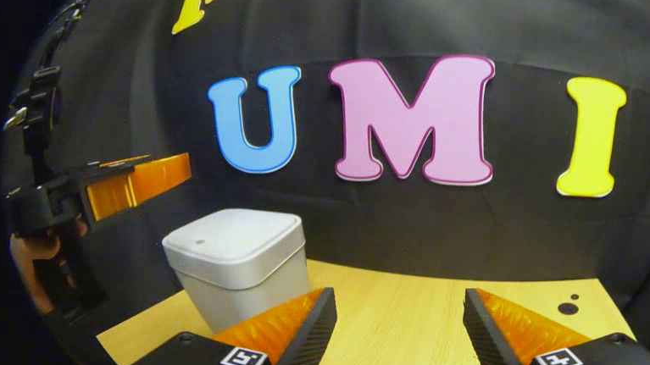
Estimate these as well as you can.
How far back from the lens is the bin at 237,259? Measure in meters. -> Roughly 0.357 meters.
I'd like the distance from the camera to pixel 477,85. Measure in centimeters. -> Pixel 477,85 sits about 45.2 centimeters away.
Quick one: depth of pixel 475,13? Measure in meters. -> That's 0.408 meters.
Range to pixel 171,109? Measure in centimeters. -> About 79.6 centimeters from the camera.
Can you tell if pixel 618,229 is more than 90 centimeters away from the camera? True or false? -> False.
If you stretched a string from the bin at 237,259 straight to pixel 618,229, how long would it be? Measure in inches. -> 34.2 inches
